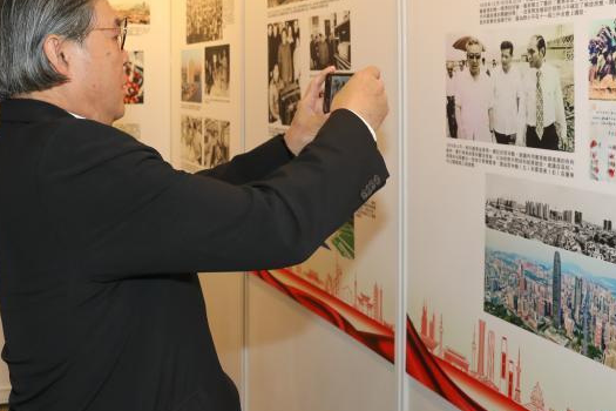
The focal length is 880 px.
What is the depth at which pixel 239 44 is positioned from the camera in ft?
12.0

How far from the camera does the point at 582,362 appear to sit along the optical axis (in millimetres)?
1755

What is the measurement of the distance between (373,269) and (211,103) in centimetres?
178

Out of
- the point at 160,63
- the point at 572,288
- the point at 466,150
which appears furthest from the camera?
the point at 160,63

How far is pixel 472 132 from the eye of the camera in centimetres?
207

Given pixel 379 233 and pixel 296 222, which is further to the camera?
pixel 379 233

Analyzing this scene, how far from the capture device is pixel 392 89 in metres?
2.41

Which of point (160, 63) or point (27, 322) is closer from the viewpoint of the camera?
point (27, 322)

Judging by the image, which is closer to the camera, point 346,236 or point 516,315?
point 516,315

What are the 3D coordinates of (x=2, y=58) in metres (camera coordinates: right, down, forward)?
(-0.51, -0.25, 1.43)

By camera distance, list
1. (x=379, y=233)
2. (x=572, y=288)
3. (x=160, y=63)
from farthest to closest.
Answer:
(x=160, y=63)
(x=379, y=233)
(x=572, y=288)

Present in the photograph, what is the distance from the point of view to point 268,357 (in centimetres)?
353

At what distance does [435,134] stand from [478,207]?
26 cm

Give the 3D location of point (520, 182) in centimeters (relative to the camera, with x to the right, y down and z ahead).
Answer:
(45, -5, 191)

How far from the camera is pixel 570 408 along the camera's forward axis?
1803mm

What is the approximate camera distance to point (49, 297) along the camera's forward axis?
139cm

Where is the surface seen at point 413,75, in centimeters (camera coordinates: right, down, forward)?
(28, -34, 232)

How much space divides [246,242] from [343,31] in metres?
1.59

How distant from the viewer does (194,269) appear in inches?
50.4

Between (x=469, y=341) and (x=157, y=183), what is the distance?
3.70 ft

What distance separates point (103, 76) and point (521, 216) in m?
0.95

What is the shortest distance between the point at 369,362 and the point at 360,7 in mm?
1054

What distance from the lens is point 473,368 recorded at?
84.0 inches
